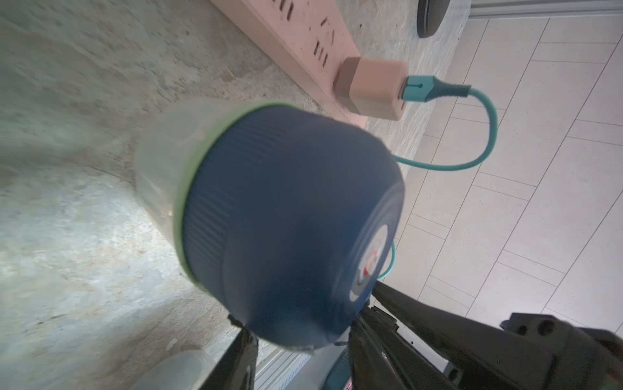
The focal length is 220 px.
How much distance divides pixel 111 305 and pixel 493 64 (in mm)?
879

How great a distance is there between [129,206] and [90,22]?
73 mm

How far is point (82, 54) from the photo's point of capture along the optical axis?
8.3 centimetres

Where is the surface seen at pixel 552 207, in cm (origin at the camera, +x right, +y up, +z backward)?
(63.7, -0.6, -55.2)

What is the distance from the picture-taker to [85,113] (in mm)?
88

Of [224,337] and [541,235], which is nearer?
[224,337]

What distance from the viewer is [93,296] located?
114mm

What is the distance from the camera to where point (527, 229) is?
1.910 feet

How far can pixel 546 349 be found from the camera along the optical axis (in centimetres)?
9.4

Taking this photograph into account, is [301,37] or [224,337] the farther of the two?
[224,337]

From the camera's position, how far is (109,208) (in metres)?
0.106

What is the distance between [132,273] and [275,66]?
153mm

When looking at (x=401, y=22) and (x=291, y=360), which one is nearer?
(x=401, y=22)

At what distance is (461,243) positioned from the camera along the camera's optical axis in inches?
26.27

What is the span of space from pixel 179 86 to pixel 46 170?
63mm

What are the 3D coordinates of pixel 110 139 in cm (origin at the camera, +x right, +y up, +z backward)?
(-8.6, 2.7, -9.8)

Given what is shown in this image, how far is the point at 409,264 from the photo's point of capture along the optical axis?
0.758m
